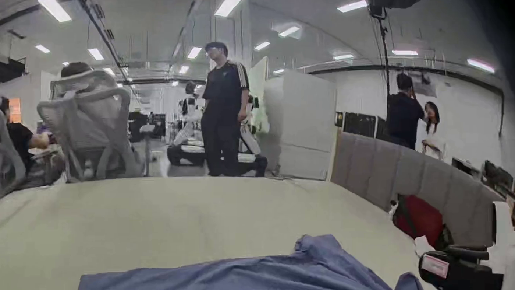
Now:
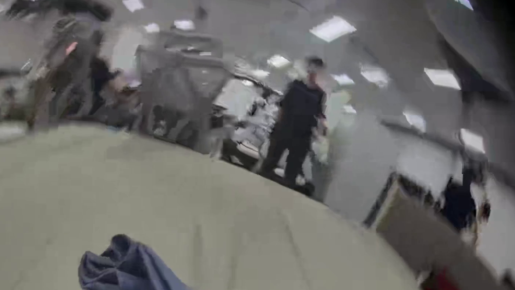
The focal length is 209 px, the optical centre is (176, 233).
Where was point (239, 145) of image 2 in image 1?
[183, 146]
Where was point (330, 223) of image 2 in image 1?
[267, 200]
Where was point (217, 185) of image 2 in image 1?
[134, 212]
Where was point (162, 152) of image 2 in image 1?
[88, 195]
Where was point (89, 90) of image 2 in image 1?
[16, 154]
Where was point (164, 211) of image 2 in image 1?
[76, 264]
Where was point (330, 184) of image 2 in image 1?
[281, 151]
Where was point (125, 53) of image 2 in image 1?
hidden
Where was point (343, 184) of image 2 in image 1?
[293, 146]
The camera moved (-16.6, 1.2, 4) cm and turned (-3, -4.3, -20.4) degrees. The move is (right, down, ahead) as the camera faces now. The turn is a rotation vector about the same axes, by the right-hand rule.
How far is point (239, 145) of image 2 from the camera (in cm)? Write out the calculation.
Match in image 1: (183, 146)
Lens distortion: too large to triangulate
Estimated depth ≈ 328.2 cm
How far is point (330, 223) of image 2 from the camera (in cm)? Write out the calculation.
Match in image 1: (267, 200)
Lens distortion: too large to triangulate
Estimated depth ≈ 65.1 cm
